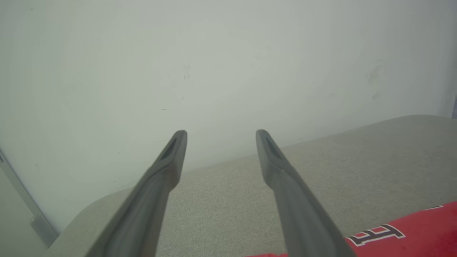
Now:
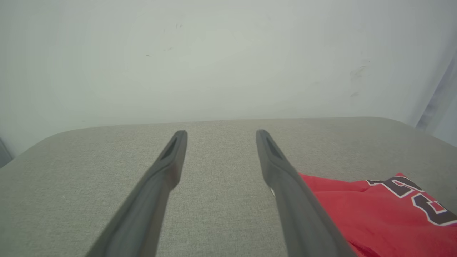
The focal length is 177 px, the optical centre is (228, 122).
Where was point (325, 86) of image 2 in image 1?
[342, 96]
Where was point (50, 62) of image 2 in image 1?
[79, 134]
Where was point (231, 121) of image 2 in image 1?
[255, 157]
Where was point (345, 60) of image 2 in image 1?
[355, 66]
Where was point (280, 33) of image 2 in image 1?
[282, 58]
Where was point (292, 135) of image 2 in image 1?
[323, 161]
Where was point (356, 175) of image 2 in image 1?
[408, 198]
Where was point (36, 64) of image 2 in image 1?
[67, 138]
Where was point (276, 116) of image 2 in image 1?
[298, 137]
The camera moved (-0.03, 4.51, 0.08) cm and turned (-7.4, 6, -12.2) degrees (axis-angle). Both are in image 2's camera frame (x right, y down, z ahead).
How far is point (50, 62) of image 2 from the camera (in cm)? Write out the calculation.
In image 1: (79, 134)
Lens distortion: too large to triangulate
Depth by eye ≈ 53.8 cm
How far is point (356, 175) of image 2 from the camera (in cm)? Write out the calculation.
In image 1: (408, 198)
Lens distortion: too large to triangulate
Depth by eye ≈ 30.9 cm
